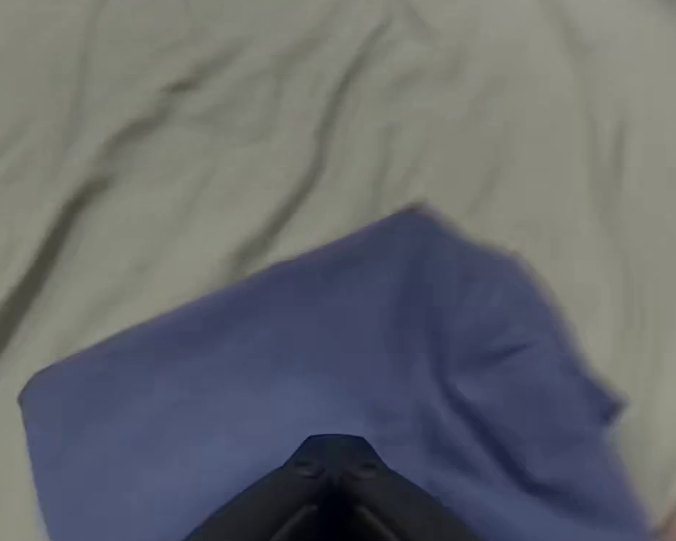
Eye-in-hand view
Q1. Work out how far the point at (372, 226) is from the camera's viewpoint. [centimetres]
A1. About 21.5 centimetres

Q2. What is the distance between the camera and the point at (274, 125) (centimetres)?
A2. About 23.5 centimetres

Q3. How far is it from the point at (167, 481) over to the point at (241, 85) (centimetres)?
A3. About 23.1 centimetres

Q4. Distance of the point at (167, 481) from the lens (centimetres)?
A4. About 11.9 centimetres

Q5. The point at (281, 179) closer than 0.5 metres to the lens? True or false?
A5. True

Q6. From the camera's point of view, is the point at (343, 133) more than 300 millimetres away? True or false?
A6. False

